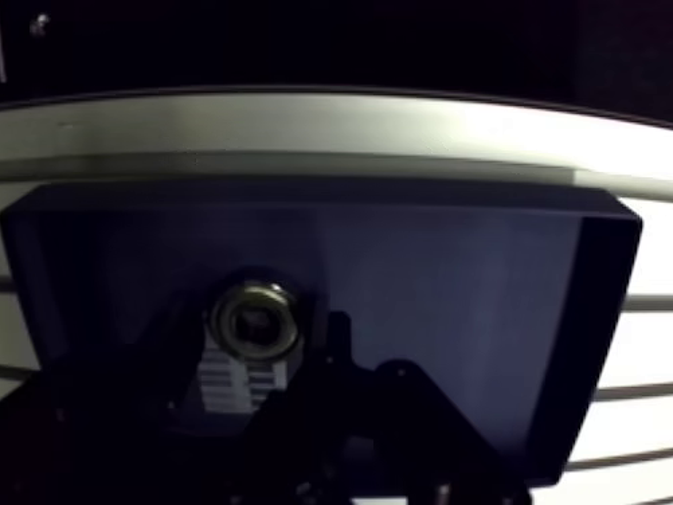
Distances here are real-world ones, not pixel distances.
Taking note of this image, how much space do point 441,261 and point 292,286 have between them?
52 mm

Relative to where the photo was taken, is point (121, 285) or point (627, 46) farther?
point (121, 285)

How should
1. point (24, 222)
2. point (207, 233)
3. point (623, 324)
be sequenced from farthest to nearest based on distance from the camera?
point (623, 324) > point (207, 233) > point (24, 222)

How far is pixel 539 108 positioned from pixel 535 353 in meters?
0.096

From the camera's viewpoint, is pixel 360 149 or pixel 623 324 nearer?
pixel 360 149

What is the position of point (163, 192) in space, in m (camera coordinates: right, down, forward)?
(-0.052, -0.018, 0.149)

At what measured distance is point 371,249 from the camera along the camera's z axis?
0.571ft

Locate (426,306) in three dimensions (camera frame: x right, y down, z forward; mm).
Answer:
(32, 20, 183)

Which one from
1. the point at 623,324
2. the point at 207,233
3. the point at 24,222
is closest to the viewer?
the point at 24,222

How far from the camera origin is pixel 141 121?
6.40 inches

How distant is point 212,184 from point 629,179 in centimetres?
14.9

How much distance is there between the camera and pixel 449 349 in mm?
191

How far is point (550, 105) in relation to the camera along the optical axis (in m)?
0.161

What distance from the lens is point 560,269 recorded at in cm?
17.6

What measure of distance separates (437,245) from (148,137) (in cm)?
10.5

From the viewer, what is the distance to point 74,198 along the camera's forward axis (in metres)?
0.148

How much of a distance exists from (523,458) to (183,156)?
19.1 cm

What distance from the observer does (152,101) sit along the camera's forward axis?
6.28 inches

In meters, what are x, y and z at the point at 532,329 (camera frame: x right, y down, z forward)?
(0.076, 0.030, 0.187)

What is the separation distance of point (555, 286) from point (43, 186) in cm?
19.0

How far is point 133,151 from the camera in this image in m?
0.167

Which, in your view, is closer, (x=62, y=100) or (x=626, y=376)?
(x=62, y=100)

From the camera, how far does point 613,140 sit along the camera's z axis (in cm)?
16.3
